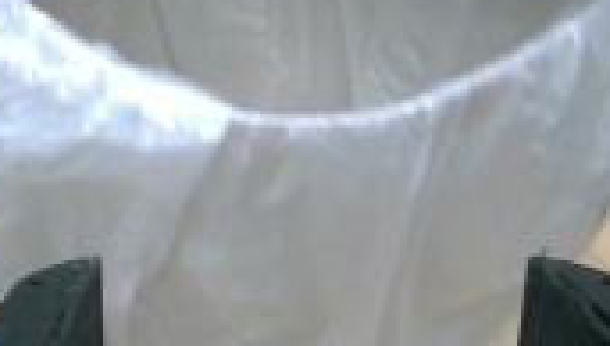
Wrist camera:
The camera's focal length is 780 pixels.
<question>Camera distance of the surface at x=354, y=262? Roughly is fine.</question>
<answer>Around 21 cm.</answer>
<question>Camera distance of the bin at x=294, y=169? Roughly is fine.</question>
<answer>Around 19 cm.</answer>
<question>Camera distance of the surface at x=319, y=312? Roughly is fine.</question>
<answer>Around 22 cm.</answer>
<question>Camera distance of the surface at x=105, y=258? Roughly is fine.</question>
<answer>Around 20 cm.</answer>
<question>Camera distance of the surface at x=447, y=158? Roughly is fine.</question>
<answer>Around 20 cm.</answer>
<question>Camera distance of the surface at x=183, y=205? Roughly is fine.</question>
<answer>Around 19 cm.</answer>
